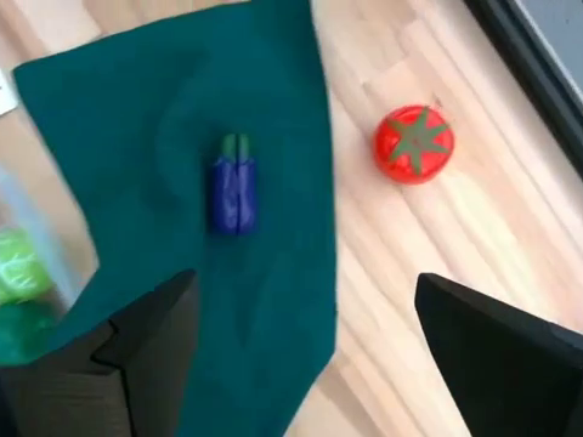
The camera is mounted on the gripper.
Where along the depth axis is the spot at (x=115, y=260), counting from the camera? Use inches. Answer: 8.6 inches.
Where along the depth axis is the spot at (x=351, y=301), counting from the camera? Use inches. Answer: 12.1 inches.
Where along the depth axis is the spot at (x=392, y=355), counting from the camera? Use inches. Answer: 12.2 inches.
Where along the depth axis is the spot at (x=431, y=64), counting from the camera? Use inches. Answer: 12.8 inches.
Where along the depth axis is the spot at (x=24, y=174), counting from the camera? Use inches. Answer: 10.9 inches.
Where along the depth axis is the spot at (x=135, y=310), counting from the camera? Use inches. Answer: 3.0 inches.
